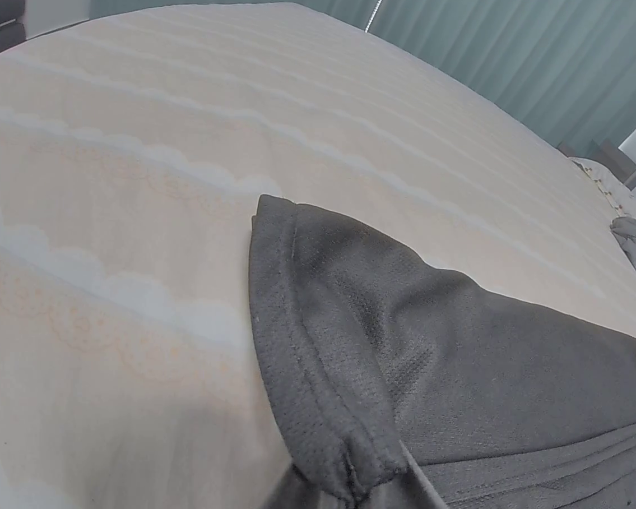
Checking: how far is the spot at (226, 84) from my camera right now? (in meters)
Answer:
0.232 meters.
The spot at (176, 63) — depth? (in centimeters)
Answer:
Looks like 23.6 centimeters.
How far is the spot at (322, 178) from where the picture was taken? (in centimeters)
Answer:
I'd say 18.5 centimeters.
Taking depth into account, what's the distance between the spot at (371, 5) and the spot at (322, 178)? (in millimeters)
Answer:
About 1474 millimeters, straight-line.
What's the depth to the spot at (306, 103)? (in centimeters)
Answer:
25.7 centimeters from the camera.
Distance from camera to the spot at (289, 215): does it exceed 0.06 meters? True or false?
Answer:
true
